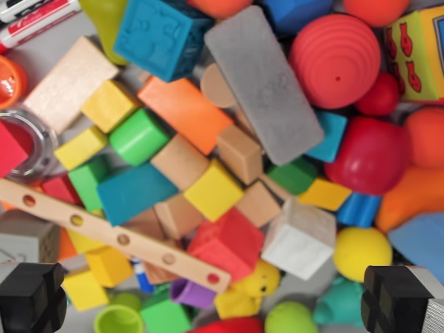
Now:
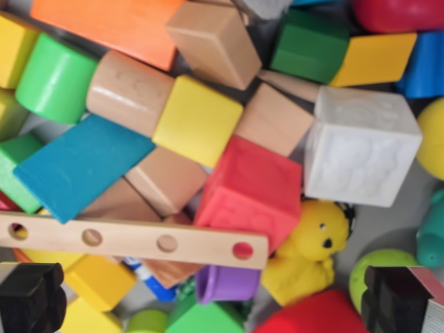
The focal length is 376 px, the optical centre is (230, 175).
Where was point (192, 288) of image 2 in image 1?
[166, 289]
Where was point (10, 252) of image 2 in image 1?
[58, 227]
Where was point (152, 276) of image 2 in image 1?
[144, 273]
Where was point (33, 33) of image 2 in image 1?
[136, 106]
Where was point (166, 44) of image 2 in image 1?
[212, 141]
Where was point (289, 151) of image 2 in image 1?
[260, 225]
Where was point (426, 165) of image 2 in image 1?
[335, 262]
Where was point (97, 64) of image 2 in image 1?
[168, 140]
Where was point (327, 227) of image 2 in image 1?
[266, 279]
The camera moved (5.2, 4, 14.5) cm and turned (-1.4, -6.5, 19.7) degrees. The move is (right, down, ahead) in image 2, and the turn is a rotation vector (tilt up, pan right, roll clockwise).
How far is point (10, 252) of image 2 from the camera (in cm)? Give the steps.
In image 1: (58, 227)
Lens distortion: small
Without the rotation = (58, 227) rotated by (1.4, 6.5, -19.7) degrees = (131, 261)
Disparity in x = 131 - 10 = 121 px
Pixels from centre = 131 - 230 = -99 px
Depth = (focal length * move right - pixels from centre * move ahead) / disparity = (376 * 5.2 - (-99) * 14.5) / 121 = (1955.2 - (-1435.5)) / 121 = 3390.7 / 121 = 28.0 cm
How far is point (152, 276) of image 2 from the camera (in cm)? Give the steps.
In image 1: (144, 273)
Lens distortion: small
Without the rotation = (144, 273) rotated by (1.4, 6.5, -19.7) degrees = (223, 278)
Disparity in x = 223 - 152 = 71 px
Pixels from centre = 223 - 230 = -7 px
Depth = (focal length * move right - pixels from centre * move ahead) / disparity = (376 * 5.2 - (-7) * 14.5) / 71 = (1955.2 - (-101.5)) / 71 = 2056.7 / 71 = 29.0 cm
